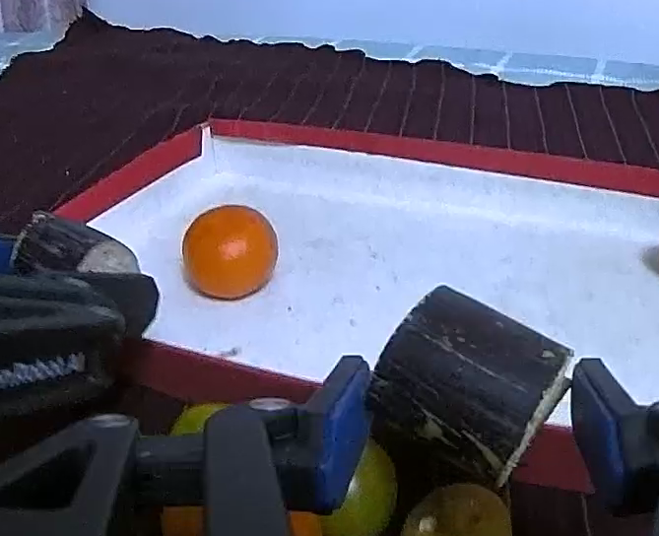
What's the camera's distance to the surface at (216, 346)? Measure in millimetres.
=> Estimated at 304 mm.
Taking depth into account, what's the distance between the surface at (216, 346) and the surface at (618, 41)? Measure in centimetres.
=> Around 74.7 cm.
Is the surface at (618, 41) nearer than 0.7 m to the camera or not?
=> No.
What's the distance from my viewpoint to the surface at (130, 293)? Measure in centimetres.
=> That's 21.5 cm.
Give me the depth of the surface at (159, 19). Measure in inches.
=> About 47.5 in.
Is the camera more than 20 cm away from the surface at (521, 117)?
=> Yes.
